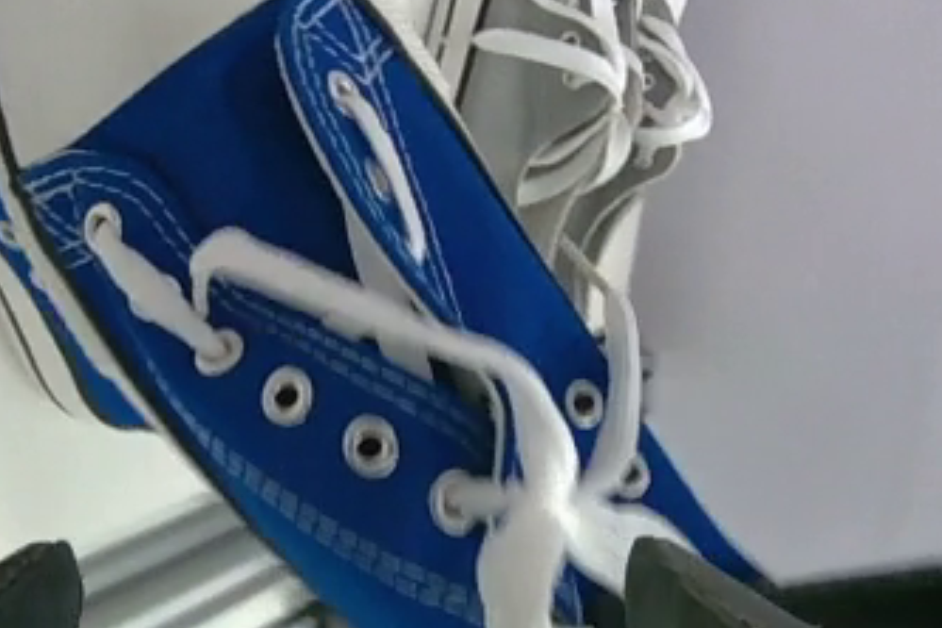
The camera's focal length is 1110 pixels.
<question>Can you tell me the distance from the gripper's fingers to the grey sneaker seen at x=581, y=97 (cm)? Just the number.</question>
<answer>38.0</answer>
